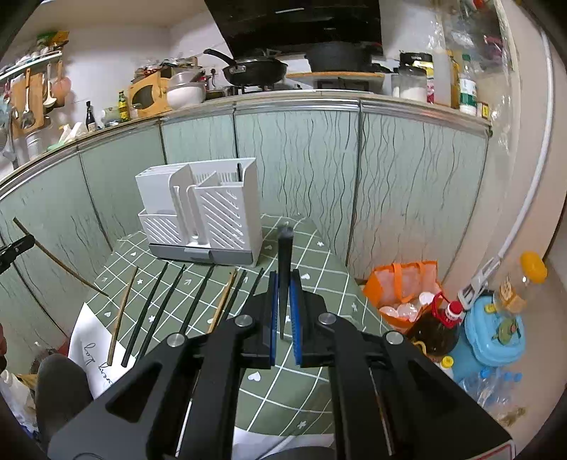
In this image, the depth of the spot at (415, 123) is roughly 49.6 cm.
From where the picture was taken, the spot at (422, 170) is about 55.2 cm away.
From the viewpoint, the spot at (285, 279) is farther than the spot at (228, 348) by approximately 5.3 cm.
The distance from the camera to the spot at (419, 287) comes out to 59.5 cm.
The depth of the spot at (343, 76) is 67.3 cm.
